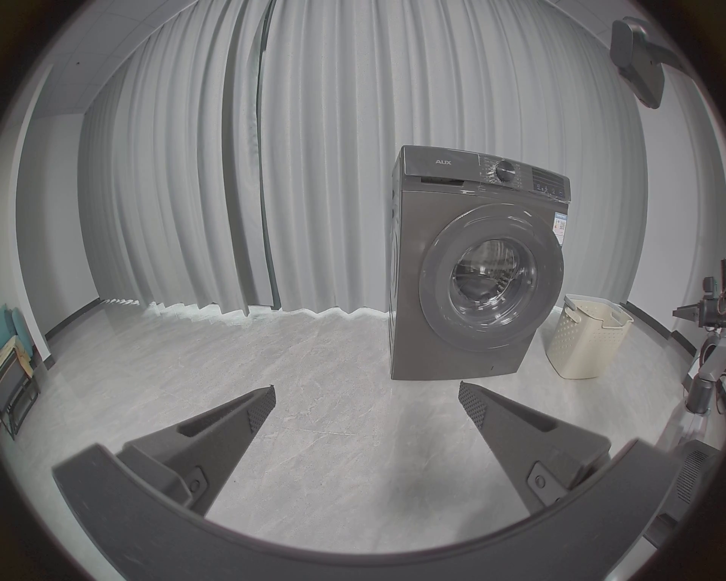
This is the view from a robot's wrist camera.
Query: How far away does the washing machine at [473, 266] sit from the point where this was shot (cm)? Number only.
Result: 67.1
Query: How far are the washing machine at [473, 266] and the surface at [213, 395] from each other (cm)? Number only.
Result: 119.5
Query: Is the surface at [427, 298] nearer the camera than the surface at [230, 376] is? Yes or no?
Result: Yes
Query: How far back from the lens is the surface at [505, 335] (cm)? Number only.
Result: 57.5
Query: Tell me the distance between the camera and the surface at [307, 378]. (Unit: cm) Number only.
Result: 80.8
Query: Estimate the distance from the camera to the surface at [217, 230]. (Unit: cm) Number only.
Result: 95.9
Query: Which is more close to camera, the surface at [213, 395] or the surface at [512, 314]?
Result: surface at [512, 314]
